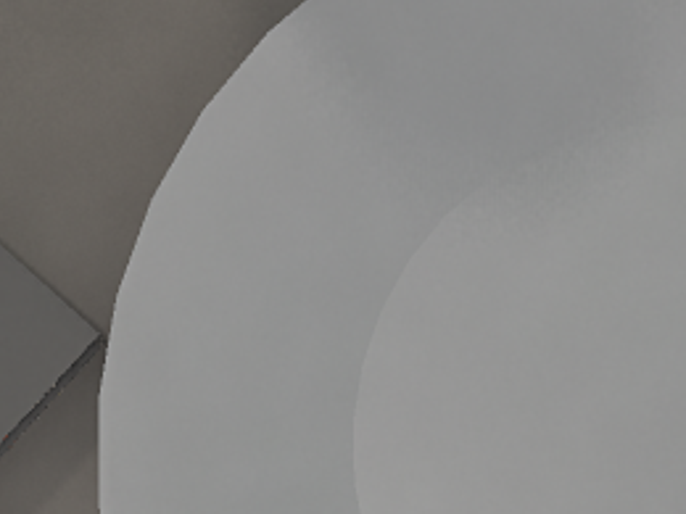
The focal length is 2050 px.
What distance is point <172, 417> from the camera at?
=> Roughly 0.446 m.
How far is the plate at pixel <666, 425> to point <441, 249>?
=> Roughly 0.064 m.
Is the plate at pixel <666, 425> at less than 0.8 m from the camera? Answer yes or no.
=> Yes.
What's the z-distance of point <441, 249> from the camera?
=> Roughly 0.465 m.
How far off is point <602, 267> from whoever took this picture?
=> Roughly 0.464 m.
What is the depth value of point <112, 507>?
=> Roughly 0.439 m.
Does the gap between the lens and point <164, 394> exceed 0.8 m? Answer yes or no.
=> No.
